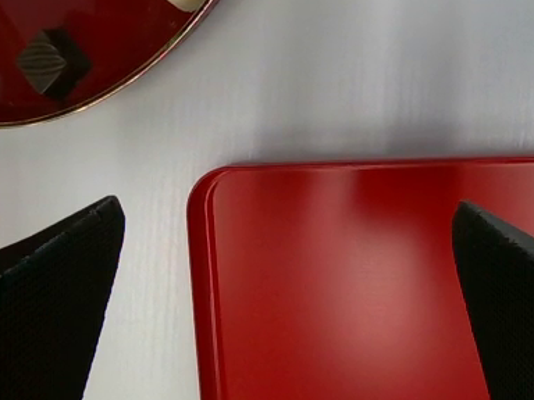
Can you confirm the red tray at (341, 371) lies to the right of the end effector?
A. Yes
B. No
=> A
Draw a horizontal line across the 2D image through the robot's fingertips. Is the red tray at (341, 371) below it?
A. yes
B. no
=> A
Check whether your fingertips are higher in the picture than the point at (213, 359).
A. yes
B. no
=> A
